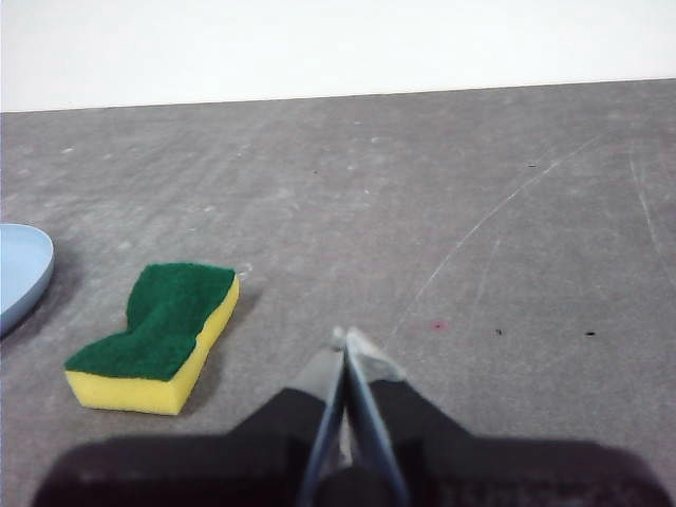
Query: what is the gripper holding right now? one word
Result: Nothing
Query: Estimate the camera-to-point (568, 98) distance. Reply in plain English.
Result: Somewhere near 65.1 cm.
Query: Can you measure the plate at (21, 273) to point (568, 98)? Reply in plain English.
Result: Somewhere around 66.3 cm.
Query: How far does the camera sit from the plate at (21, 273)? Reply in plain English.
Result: The plate at (21, 273) sits about 38.9 cm away.
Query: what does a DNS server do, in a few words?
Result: Translates domain names into IP addresses
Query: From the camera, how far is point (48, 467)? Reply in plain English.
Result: 24.8 cm.
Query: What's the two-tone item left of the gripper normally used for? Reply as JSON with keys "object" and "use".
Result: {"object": "sponge", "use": "scrubbing and washing dishes or surfaces"}
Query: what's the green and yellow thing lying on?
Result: It is lying on a scratched grey surface.
